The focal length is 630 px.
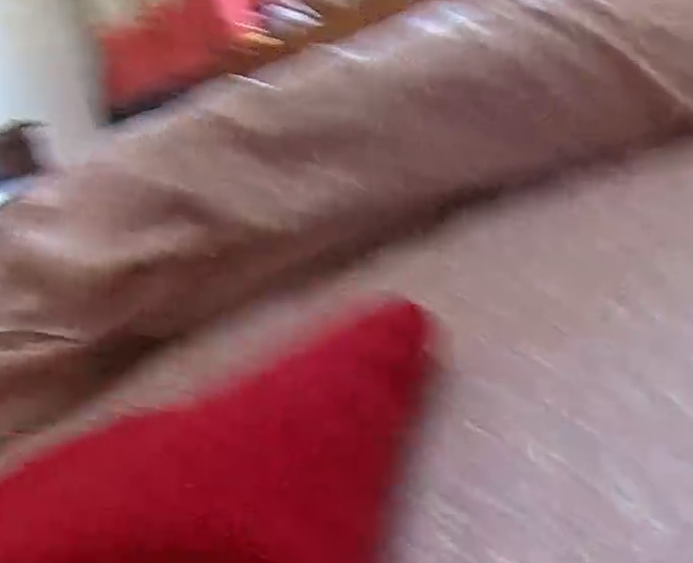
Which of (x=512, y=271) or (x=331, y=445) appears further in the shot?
(x=512, y=271)

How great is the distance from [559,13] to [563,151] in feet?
0.392

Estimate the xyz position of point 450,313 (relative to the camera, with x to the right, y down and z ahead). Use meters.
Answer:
(0.061, 0.018, 0.367)

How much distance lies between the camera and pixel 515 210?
0.466 m

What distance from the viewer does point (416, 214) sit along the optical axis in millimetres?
519

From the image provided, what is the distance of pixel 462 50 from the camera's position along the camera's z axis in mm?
463

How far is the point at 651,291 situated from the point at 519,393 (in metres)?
0.098

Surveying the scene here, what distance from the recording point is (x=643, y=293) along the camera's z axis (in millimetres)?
296

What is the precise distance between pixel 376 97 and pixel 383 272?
0.138 m

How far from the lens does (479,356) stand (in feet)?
1.019

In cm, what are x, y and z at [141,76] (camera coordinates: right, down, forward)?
(-83.0, -88.8, 239.9)

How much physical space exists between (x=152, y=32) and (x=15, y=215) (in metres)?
2.049

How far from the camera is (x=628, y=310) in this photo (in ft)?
0.945

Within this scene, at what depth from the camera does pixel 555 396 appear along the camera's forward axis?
9.93 inches

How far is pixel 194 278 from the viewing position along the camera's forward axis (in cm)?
52.6

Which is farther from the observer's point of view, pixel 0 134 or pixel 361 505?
pixel 0 134
